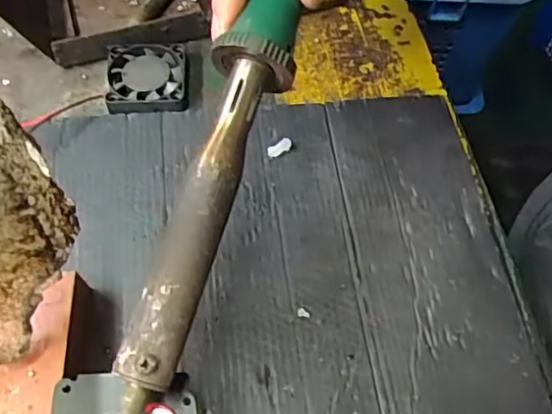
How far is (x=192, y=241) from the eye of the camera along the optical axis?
0.193 m

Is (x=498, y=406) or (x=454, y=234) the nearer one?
(x=498, y=406)

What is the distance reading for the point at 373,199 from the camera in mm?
265

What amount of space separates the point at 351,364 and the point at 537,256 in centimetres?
18.3

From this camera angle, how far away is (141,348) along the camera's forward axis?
7.19 inches

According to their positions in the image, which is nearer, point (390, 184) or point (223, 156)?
point (223, 156)

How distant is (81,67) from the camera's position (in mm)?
304

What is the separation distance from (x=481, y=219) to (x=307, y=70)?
0.400 ft

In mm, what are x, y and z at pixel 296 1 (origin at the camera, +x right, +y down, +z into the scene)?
(8, -79, 216)

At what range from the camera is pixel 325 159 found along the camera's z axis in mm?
276

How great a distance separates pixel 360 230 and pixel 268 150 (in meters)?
0.060

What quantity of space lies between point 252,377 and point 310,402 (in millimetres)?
25

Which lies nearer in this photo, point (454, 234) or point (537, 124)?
point (454, 234)

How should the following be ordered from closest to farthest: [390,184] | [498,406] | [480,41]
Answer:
[498,406] < [390,184] < [480,41]

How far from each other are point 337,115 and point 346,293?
0.312 feet

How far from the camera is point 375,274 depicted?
249mm

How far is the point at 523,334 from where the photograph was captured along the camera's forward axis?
23.8 cm

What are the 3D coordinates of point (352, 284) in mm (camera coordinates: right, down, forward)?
(33, 34, 247)

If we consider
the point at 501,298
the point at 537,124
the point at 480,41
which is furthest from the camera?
the point at 537,124

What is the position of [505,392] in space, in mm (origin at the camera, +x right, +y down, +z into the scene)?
(92, 74, 225)

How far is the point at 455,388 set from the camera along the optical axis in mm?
226

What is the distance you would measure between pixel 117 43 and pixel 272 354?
183mm

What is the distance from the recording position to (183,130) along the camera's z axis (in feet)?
0.931
